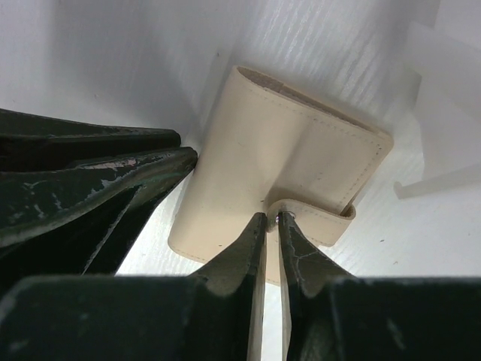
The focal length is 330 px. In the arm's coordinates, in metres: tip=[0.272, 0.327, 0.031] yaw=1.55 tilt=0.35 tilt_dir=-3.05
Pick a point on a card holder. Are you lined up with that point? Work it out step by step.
Card holder: pixel (291, 158)
Going straight down, the gripper lands at: (271, 213)
Error right in the image ≈ 0.008 m
Error up in the image ≈ 0.028 m
Image right, in the arm's axes = (cos(yaw), sin(yaw)) = (cos(1.55), sin(1.55)) = (0.021, 1.000)
Image up, in the arm's axes = (-sin(yaw), cos(yaw)) = (-1.000, 0.021)
Move = error right × image right + error up × image up = 0.008 × (0.021, 1.000) + 0.028 × (-1.000, 0.021) = (-0.028, 0.009) m
Target = tip + move = (0.272, 0.327) + (-0.028, 0.009) = (0.244, 0.336) m
Length of the move = √((-0.028)² + 0.009²) = 0.029 m
Lined up (within 0.02 m)? 0.029 ≥ 0.02, so no
